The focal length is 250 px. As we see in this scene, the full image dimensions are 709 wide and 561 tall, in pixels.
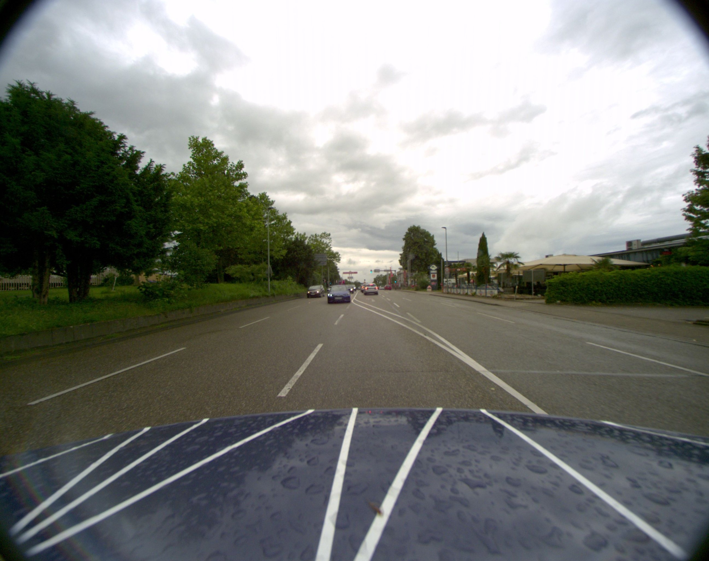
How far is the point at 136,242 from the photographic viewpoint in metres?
9.22

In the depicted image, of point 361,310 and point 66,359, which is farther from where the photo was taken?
point 361,310

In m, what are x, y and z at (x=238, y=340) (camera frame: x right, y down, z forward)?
(-3.69, 1.81, 7.85)

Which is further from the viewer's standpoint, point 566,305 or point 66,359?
point 566,305

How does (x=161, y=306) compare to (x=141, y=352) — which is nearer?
(x=141, y=352)

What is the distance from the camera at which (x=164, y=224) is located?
10826 mm

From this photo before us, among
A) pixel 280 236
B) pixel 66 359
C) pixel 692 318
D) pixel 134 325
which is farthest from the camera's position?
pixel 280 236

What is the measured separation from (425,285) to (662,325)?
127ft

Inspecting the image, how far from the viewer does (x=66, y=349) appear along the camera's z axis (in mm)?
7182

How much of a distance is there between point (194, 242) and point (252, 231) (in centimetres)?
346

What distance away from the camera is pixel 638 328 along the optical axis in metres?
8.88

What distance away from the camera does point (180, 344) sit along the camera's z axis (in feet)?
25.3

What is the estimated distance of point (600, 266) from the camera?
19.2m

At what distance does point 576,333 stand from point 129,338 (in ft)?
50.3

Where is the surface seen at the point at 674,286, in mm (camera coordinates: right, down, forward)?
(18077, 176, 14136)

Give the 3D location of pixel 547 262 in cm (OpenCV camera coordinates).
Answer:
(1560, -166, 2029)

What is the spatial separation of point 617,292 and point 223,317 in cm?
2253

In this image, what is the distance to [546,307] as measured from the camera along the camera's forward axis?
14928 millimetres

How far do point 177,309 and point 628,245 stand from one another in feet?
119

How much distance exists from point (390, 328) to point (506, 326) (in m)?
4.52

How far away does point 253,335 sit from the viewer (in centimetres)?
863

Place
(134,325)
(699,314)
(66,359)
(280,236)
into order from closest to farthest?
(66,359) → (134,325) → (699,314) → (280,236)

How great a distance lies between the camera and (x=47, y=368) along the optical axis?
5820mm
